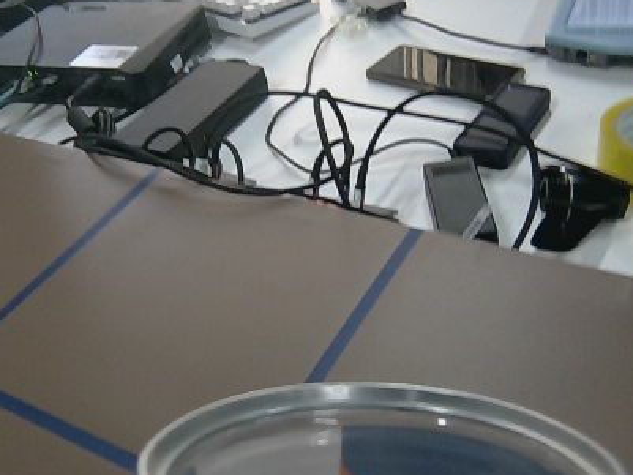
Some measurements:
[INFO] camera-to-surface at x=597, y=46 distance: 29.5 inches
[INFO] lens-to-surface at x=18, y=223 distance: 24.1 inches
[INFO] which farther the surface at x=343, y=366 vs the surface at x=400, y=30: the surface at x=400, y=30
[INFO] camera range to the surface at x=441, y=310: 18.2 inches
[INFO] true distance the surface at x=423, y=213 to the surface at x=343, y=366: 8.8 inches
